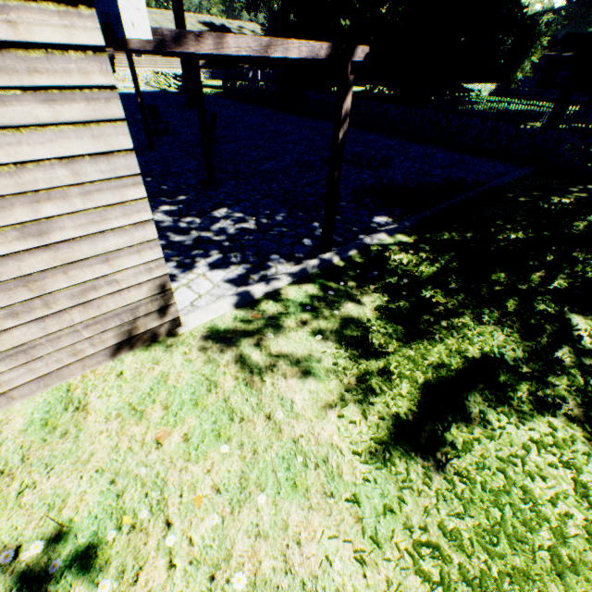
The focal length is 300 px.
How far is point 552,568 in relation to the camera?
2295 millimetres

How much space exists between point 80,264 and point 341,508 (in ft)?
11.0

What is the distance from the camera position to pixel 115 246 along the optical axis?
3.05m

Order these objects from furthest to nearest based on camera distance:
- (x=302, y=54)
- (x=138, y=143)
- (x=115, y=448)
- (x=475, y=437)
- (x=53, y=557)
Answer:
(x=138, y=143), (x=302, y=54), (x=475, y=437), (x=115, y=448), (x=53, y=557)

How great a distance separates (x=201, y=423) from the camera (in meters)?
3.14

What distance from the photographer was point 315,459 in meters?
2.91

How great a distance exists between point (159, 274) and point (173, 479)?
2.17 meters

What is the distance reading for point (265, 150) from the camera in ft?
39.8

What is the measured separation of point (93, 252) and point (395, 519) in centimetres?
373

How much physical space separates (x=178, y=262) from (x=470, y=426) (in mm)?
5084

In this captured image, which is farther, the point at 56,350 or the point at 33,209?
the point at 56,350

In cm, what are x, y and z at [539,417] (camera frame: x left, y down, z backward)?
(-274, 137, -332)

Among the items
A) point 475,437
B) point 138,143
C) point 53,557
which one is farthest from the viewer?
point 138,143

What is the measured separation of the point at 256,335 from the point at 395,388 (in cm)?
193

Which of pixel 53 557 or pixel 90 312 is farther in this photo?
pixel 90 312

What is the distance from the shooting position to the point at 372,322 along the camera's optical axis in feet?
14.6

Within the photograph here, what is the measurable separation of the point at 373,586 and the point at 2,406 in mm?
3923

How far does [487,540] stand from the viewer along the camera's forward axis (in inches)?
95.4

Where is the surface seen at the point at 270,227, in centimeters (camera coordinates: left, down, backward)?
(58, -157, -676)

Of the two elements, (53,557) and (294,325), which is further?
(294,325)

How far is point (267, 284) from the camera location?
16.3ft

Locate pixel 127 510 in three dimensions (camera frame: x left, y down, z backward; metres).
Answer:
(1.44, 1.82, -2.52)

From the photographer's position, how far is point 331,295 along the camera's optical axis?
4.91 meters
